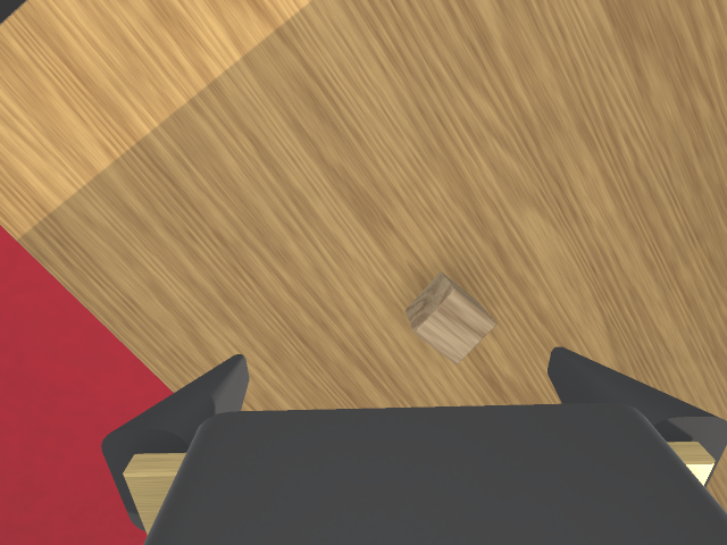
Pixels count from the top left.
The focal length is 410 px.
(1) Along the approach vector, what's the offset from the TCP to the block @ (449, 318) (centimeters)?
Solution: Still 15.3 cm.
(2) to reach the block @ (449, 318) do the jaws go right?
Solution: yes
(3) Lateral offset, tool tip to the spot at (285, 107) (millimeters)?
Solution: About 68 mm to the left.
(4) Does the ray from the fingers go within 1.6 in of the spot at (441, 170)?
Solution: no
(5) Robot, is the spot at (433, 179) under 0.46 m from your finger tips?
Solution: yes
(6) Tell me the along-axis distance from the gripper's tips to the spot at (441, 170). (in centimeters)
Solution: 21.2 cm forward.
